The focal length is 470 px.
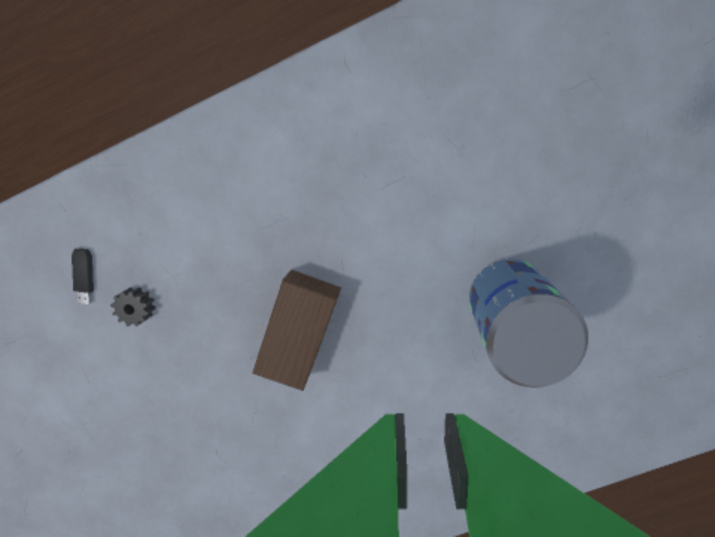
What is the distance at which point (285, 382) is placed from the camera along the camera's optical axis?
447 mm

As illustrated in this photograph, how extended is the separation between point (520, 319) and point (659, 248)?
188mm

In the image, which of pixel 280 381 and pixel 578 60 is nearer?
pixel 578 60

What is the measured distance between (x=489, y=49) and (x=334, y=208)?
7.38 inches

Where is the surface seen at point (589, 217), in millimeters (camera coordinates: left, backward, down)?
(-209, -413, -46)

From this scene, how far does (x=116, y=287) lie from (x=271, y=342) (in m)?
0.166

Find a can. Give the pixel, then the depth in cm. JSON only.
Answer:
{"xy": [526, 324], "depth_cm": 33.1}

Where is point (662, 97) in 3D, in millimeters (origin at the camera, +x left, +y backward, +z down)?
(-256, -381, -144)

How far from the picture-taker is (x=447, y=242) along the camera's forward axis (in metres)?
0.432

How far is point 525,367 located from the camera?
34.0 centimetres

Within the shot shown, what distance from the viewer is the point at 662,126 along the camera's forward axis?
0.386 meters

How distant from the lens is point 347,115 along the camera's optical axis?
0.411m

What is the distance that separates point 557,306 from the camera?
0.325 metres

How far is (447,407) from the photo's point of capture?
1.566 ft

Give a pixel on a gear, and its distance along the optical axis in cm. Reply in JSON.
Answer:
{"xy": [133, 306], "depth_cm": 46.2}

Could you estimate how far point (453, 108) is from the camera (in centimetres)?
40.0

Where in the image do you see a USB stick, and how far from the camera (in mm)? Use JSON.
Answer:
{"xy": [82, 275], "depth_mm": 467}

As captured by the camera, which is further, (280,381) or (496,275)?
(280,381)

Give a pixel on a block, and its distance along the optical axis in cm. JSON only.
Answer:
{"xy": [295, 330], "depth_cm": 43.1}

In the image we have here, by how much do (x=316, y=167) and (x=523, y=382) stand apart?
0.250 metres
